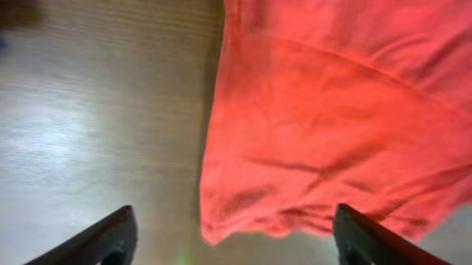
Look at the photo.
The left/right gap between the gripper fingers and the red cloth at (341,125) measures 6.4 centimeters right.
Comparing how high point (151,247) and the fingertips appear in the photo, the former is lower.
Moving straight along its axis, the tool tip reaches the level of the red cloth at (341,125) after 6.1 centimeters.
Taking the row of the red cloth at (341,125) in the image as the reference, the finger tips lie below it.
